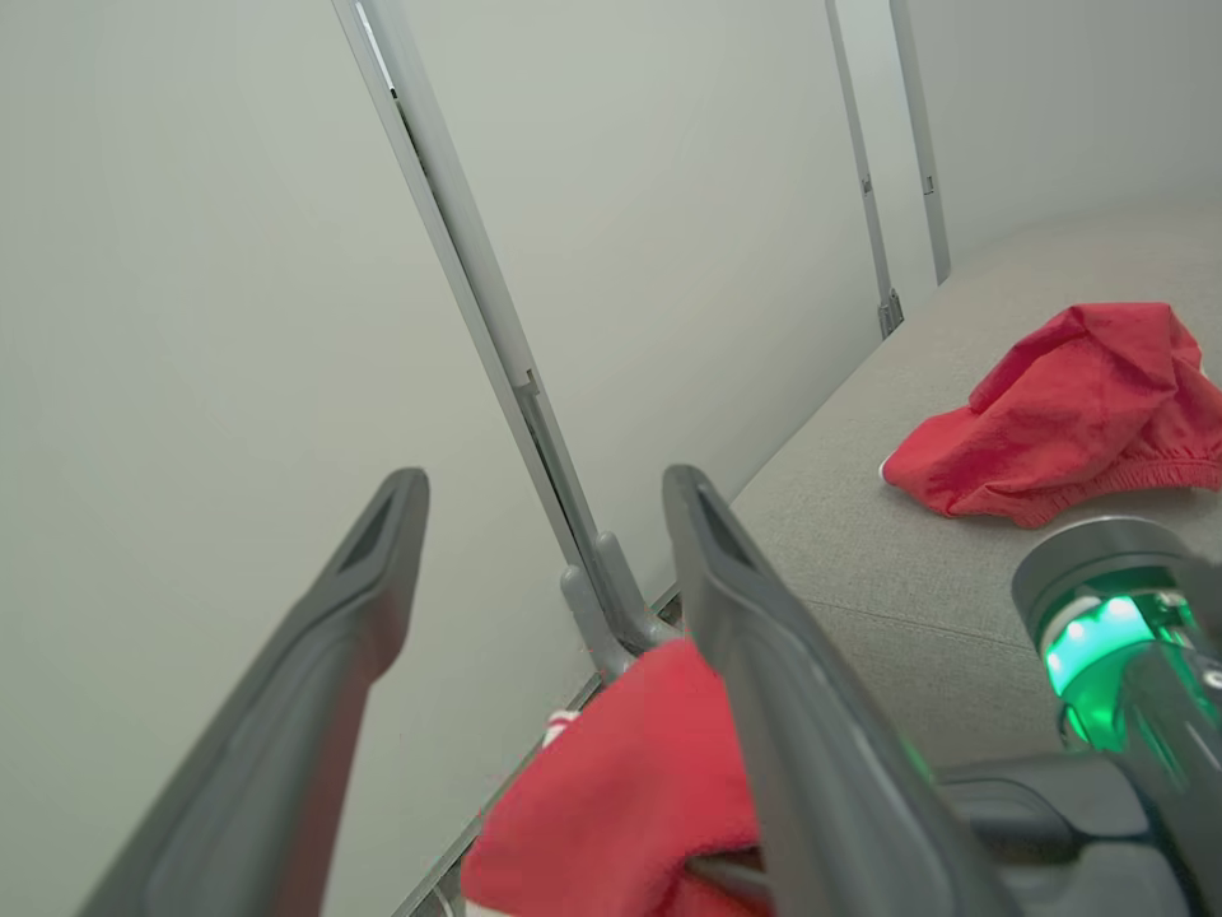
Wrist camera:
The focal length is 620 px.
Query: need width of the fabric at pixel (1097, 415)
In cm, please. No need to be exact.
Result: Around 12 centimeters, I'd say.
